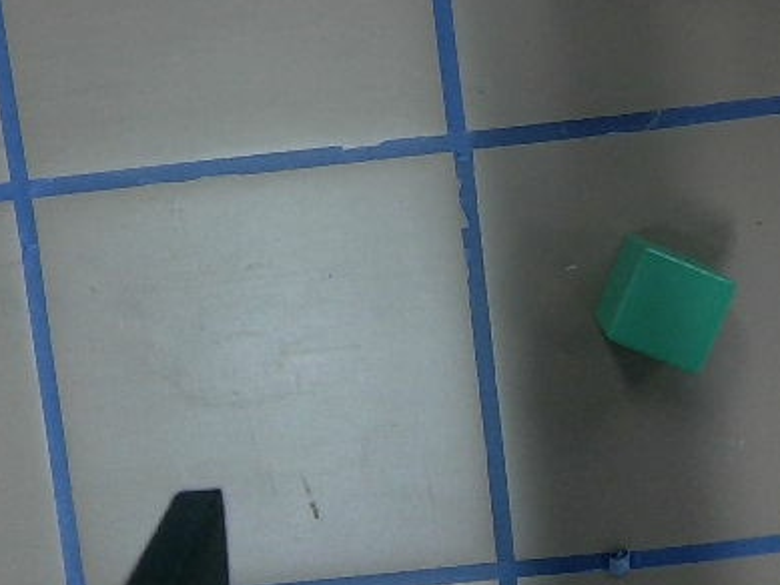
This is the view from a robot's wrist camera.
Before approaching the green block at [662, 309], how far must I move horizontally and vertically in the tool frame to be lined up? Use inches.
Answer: 3.9in right, 1.7in down
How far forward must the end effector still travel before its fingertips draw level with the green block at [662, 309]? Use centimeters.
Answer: 29.4cm
